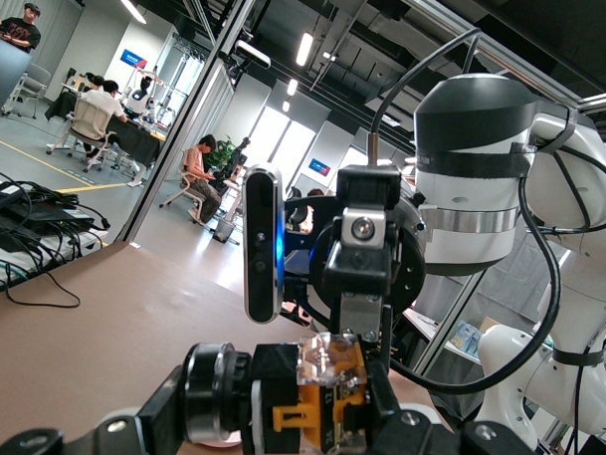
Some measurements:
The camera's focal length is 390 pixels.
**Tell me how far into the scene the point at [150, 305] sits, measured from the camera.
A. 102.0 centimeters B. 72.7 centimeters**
A. 102.0 centimeters

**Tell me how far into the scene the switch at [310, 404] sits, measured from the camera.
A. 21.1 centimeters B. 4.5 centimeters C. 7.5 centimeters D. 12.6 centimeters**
D. 12.6 centimeters

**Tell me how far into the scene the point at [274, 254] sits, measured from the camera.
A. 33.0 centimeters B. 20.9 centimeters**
B. 20.9 centimeters

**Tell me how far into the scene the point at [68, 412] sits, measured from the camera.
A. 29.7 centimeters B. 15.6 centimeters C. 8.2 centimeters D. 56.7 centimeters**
D. 56.7 centimeters

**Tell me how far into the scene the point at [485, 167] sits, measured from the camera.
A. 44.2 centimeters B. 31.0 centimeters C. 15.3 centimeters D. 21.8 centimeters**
B. 31.0 centimeters

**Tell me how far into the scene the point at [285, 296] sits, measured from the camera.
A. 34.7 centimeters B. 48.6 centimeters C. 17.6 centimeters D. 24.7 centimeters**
D. 24.7 centimeters

